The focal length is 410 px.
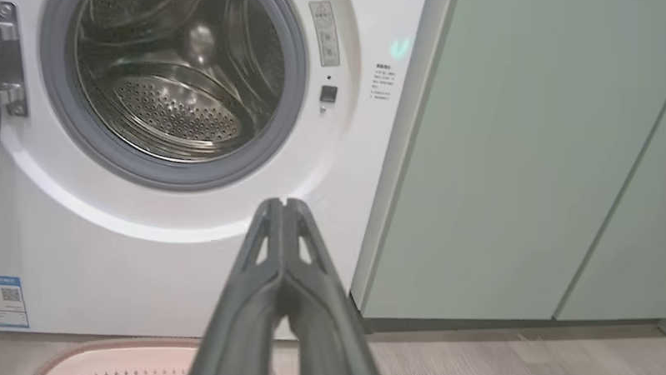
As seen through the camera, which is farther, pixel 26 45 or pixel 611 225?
pixel 611 225

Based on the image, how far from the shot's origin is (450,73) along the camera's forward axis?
0.561m

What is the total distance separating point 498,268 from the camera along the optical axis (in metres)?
0.768

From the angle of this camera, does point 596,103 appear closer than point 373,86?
No

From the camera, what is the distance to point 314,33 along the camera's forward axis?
1.667ft

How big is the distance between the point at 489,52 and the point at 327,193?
29.3 cm

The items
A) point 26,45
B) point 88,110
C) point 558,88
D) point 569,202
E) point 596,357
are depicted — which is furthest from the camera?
point 596,357

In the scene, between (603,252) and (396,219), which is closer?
(396,219)

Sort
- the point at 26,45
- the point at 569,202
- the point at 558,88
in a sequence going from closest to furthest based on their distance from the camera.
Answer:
the point at 26,45
the point at 558,88
the point at 569,202

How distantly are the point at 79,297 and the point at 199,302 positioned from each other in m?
0.185

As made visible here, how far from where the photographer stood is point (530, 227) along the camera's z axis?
73.5 cm

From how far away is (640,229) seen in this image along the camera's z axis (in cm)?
80.1

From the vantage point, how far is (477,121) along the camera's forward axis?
0.606 m

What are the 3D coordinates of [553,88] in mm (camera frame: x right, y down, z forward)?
(318, -143, 610)

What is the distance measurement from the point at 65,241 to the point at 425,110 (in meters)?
0.547

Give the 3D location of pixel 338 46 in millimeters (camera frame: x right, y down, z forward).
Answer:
(7, -182, 522)

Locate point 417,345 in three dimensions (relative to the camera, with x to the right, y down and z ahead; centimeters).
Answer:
(16.4, 31.1, 84.5)

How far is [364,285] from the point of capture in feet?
2.407

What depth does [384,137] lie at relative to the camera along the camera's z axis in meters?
0.580

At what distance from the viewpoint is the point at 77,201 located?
54.9 cm

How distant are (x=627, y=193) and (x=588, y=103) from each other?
21.7 cm

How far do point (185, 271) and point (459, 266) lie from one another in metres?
0.461

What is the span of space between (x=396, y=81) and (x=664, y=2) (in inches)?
15.97
